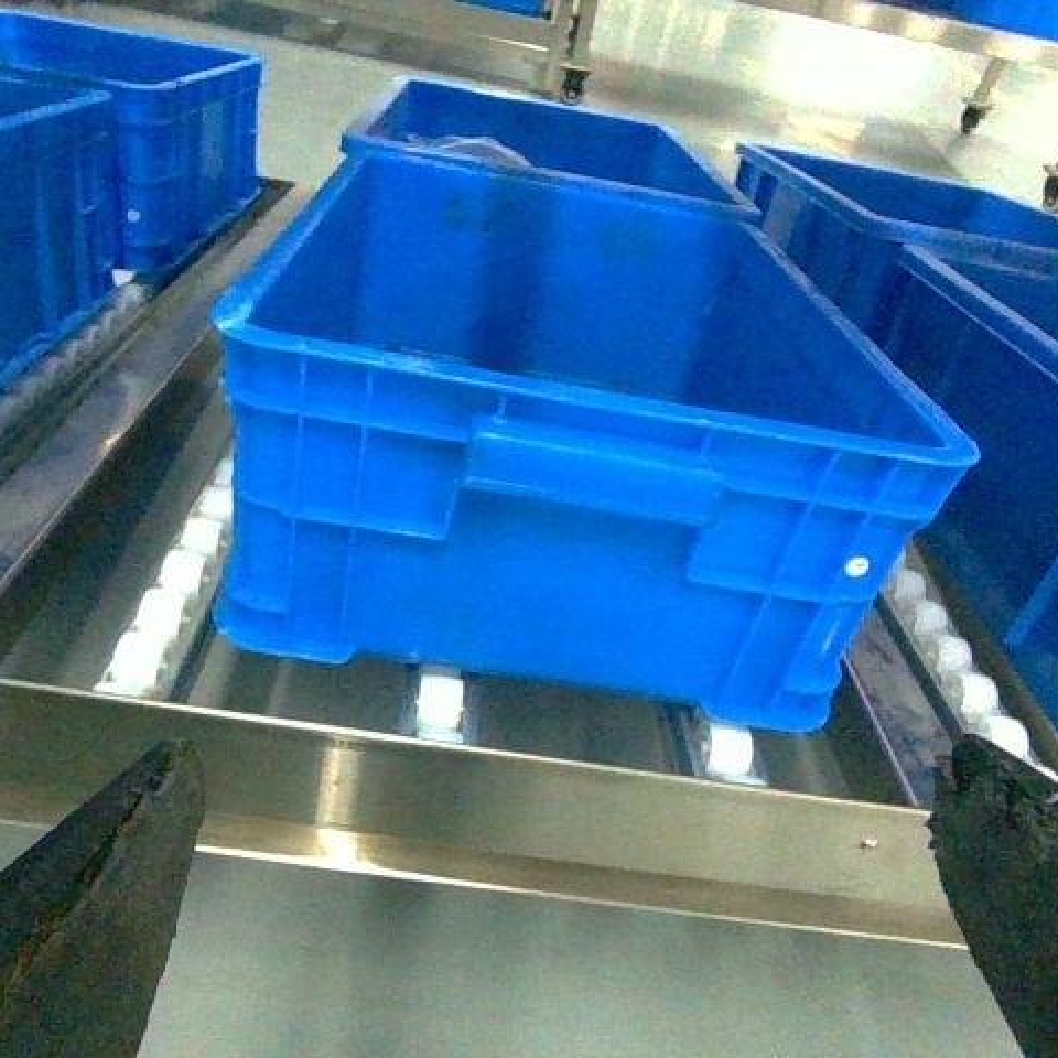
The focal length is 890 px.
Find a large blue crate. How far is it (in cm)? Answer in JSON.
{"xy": [569, 144], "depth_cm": 109.1}
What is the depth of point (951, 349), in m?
0.670
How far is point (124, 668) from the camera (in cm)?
41.7
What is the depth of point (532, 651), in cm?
43.1
